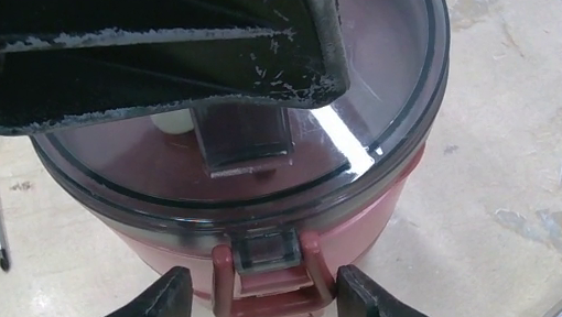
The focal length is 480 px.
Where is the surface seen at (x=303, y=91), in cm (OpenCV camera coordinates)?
(0.5, -1.5, 10.8)

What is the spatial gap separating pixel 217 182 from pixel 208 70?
0.144 feet

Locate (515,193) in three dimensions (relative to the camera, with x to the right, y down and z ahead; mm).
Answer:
(156, 24, 321)

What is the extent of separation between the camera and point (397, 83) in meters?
0.146

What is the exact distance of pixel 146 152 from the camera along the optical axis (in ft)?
0.461

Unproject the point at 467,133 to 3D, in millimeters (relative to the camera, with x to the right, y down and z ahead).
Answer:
(132, -17, 343)

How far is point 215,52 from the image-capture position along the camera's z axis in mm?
92

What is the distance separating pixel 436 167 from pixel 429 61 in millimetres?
198

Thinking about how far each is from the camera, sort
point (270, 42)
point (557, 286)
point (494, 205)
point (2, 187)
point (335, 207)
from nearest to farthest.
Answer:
1. point (270, 42)
2. point (335, 207)
3. point (557, 286)
4. point (494, 205)
5. point (2, 187)

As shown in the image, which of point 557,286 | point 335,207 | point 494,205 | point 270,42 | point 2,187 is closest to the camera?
point 270,42

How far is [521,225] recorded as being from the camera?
31.1cm

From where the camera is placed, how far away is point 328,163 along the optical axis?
0.445ft

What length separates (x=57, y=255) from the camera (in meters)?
0.314

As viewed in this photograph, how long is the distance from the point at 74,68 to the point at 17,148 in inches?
12.32

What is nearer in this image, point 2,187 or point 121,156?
point 121,156

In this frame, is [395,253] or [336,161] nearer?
[336,161]

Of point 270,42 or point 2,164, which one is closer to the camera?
point 270,42

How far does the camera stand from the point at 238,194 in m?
0.133

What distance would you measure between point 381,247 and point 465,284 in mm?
56

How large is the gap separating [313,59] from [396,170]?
0.183 ft

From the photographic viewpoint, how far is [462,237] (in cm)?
30.9

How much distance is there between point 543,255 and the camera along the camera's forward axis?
30.1 centimetres

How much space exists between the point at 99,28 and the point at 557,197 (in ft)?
1.075
